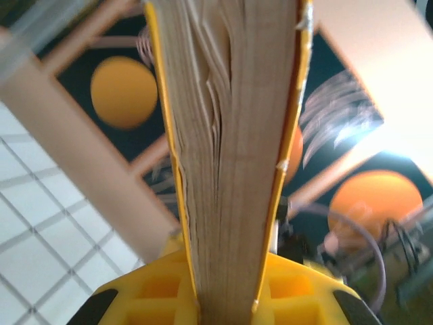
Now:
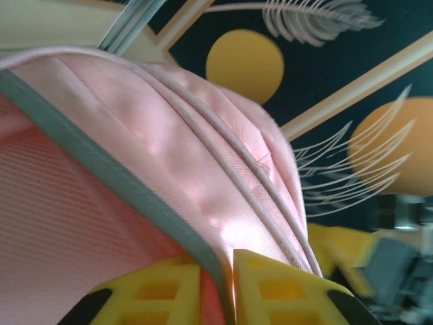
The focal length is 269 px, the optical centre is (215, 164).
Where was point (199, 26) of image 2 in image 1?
[84, 56]
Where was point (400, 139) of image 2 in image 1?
hidden
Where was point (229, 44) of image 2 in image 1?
[110, 71]
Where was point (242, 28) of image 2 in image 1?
[121, 58]
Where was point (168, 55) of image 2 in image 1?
[54, 81]
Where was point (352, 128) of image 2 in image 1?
hidden
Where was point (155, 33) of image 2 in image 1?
[41, 61]
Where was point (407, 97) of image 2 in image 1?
hidden
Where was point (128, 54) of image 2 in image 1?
[12, 79]
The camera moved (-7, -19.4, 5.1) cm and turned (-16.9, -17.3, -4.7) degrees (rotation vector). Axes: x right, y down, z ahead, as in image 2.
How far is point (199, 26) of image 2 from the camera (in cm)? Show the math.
In image 1: (84, 56)
Lens distortion: small
Corrected for the turn = (84, 56) rotated by (16.9, 17.3, 4.7) degrees = (173, -43)
Shift in y = -43 − 26 = -69 px
Pixels from centre = -43 − 164 = -207 px
Depth = (focal length × move down − pixels from centre × move ahead) / shift = (269 × (-19.4) − (-207) × 5.1) / (-69) = (-5218.6 − (-1055.7)) / (-69) = -4162.9 / (-69) = 60.3 cm
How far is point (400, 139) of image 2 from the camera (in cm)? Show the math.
In image 1: hidden, so can't triangulate
Estimated depth ≈ 55.5 cm
